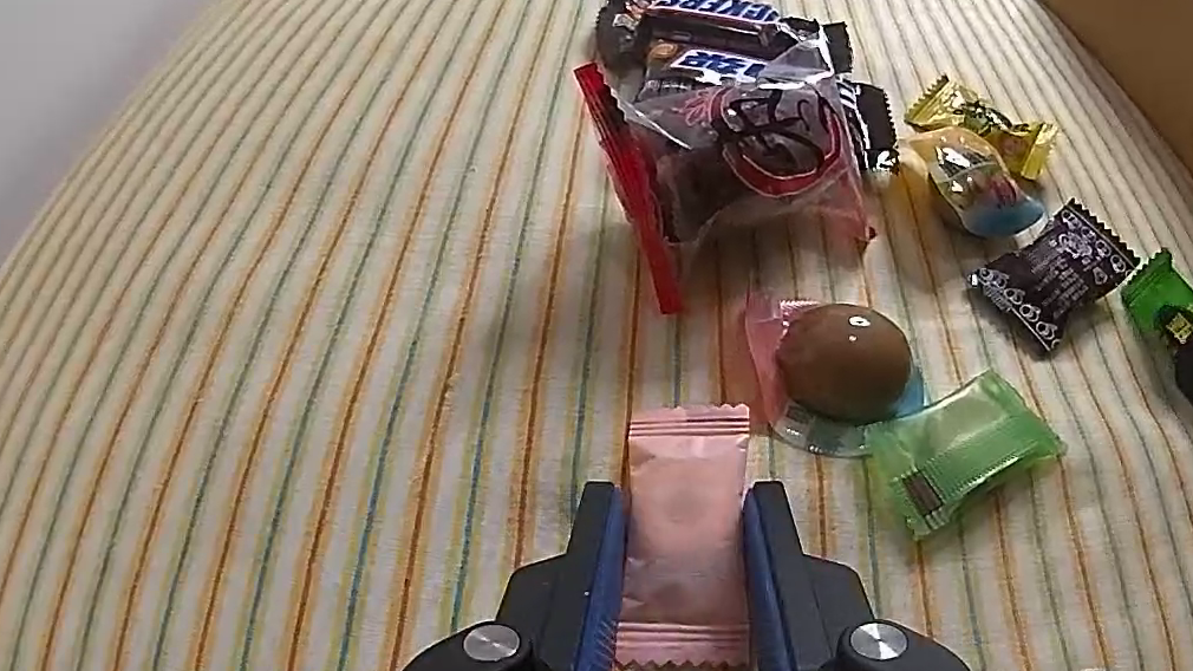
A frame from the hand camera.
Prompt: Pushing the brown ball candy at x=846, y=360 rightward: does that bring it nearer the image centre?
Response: no

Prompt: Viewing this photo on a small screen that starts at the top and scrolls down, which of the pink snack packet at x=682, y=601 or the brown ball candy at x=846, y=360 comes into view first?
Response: the brown ball candy

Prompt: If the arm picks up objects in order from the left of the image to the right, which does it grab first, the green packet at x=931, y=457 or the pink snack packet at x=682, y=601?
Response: the pink snack packet

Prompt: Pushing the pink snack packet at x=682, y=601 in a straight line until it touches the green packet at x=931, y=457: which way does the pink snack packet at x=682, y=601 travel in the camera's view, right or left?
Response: right

